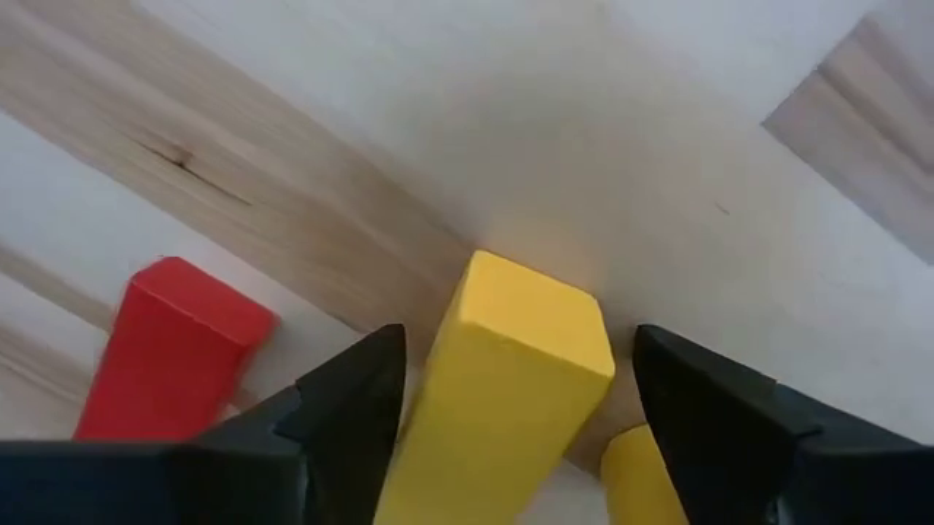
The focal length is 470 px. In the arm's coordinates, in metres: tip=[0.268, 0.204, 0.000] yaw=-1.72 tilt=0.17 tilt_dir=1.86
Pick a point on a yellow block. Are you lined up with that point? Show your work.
Yellow block: pixel (511, 379)
Going straight down, the gripper lands at: (519, 346)
Offset right in the image ≈ 0.000 m
Offset up in the image ≈ 0.011 m (measured in the arm's xy plane; from this camera angle, the point appears below the landing spot)
Image right, in the arm's axes = (cos(yaw), sin(yaw)) = (cos(-1.72), sin(-1.72)) = (-0.149, -0.989)
Image up, in the arm's axes = (-sin(yaw), cos(yaw)) = (0.989, -0.149)
Move = offset right * image right + offset up * image up = 0.000 * (-0.149, -0.989) + 0.011 * (0.989, -0.149) = (0.011, -0.002) m
New position = tip + move = (0.268, 0.204) + (0.011, -0.002) = (0.279, 0.202) m
Length of the move = sqrt(0.011^2 + (-0.002)^2) = 0.011 m
Lined up (within 0.02 m)? 0.011 < 0.02, so yes
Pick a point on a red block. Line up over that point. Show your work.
Red block: pixel (168, 358)
Going straight down, the gripper lands at: (519, 346)
Offset right in the image ≈ -0.081 m
Offset up in the image ≈ -0.003 m
Image right, in the arm's axes = (cos(yaw), sin(yaw)) = (cos(-1.72), sin(-1.72)) = (-0.149, -0.989)
Image up, in the arm's axes = (-sin(yaw), cos(yaw)) = (0.989, -0.149)
Move = offset right * image right + offset up * image up = -0.081 * (-0.149, -0.989) + (-0.003) * (0.989, -0.149) = (0.009, 0.081) m
New position = tip + move = (0.268, 0.204) + (0.009, 0.081) = (0.277, 0.285) m
Length of the move = sqrt(0.009^2 + 0.081^2) = 0.081 m
Lined up before the move (within 0.02 m)? 0.081 >= 0.02, so no
